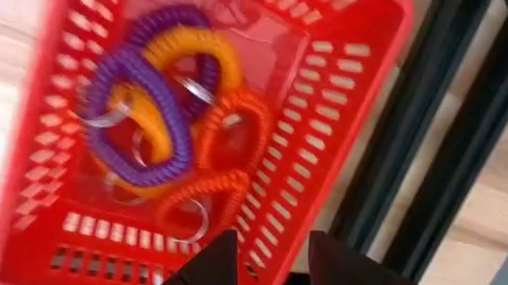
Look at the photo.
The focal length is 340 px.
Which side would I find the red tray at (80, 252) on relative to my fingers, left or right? Left.
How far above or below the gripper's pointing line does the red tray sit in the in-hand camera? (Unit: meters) Down: 0.024 metres.
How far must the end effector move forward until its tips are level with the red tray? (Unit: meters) 0.034 metres.
